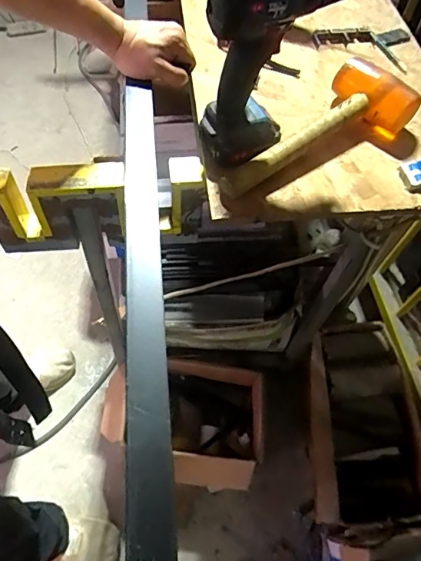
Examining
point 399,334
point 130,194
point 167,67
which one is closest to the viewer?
point 130,194

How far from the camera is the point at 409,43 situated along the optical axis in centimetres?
71.3

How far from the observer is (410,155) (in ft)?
1.923

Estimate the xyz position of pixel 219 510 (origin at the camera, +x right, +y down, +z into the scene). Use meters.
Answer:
(0.019, 0.595, 1.209)

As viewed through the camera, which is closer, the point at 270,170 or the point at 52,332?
the point at 270,170

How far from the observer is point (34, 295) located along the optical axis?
1.515 meters

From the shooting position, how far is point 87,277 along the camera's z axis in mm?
1520

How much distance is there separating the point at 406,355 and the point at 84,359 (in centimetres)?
93.8

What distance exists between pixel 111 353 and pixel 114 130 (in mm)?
1068

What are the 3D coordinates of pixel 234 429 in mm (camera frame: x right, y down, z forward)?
(57, 371, 1150)

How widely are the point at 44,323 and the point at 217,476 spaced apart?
779mm

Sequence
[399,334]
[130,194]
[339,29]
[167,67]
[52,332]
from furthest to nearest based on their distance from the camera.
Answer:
[52,332] > [399,334] > [339,29] > [167,67] > [130,194]

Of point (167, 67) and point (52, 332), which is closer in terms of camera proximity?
point (167, 67)

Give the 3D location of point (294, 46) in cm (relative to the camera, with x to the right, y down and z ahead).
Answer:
(13.8, -38.6, 70.8)

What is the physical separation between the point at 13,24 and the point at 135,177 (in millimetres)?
2368

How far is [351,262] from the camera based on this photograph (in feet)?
2.753

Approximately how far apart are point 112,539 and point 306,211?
39.47 inches

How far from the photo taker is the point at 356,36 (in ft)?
2.290

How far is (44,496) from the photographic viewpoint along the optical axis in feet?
3.905

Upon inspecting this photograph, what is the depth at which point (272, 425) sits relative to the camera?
4.209 feet

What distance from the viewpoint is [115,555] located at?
1110 mm

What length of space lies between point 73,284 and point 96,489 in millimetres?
637

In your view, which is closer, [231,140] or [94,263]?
[231,140]
